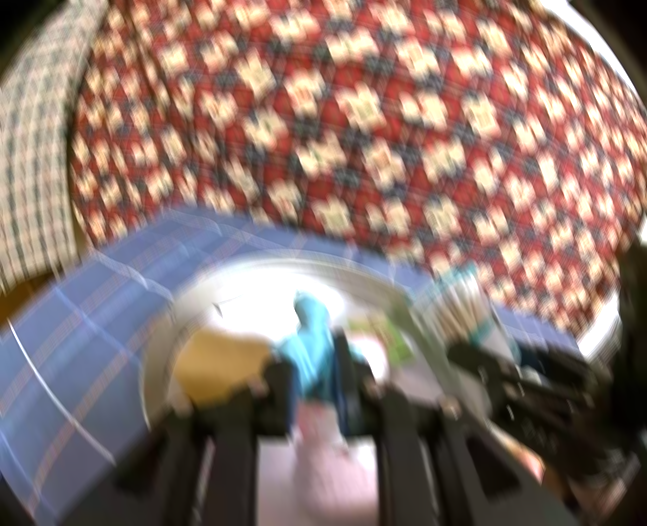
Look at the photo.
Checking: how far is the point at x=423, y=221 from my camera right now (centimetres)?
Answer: About 41.1 cm
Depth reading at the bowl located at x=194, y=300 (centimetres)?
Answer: About 20.0 cm
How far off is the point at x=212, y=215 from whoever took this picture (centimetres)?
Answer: About 45.2 cm
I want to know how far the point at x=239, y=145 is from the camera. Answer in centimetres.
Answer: About 38.3 cm
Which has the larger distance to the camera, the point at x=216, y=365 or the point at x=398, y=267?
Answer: The point at x=398, y=267
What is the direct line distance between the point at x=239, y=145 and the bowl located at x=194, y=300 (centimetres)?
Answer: About 31.5 cm
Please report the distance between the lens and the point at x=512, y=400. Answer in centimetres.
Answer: About 7.1 cm
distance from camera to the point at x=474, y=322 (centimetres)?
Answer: About 14.0 cm
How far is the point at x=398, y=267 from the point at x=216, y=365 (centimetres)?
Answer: About 39.2 cm
